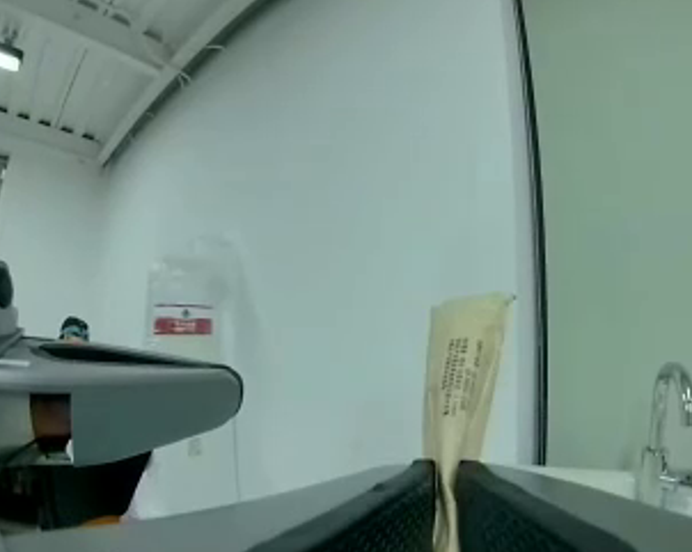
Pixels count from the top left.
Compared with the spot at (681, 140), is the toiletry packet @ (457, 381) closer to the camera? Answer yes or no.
yes
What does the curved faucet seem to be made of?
It seems to be made of shiny, chrome-like metal.
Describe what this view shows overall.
A gripper holds a thin beige packet with dark printing upright in front of a large pale wall. A grey piece of equipment sticks in from the left, with a clear bag or container bearing a red and white label behind it. A shiny curved faucet is at the lower right, and ceiling beams and a light show at the upper left.
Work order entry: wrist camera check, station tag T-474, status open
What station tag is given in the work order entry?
T-474
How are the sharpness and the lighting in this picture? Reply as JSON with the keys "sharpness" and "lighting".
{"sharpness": "somewhat soft, small print is not legible", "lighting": "bright and fairly even indoor light"}
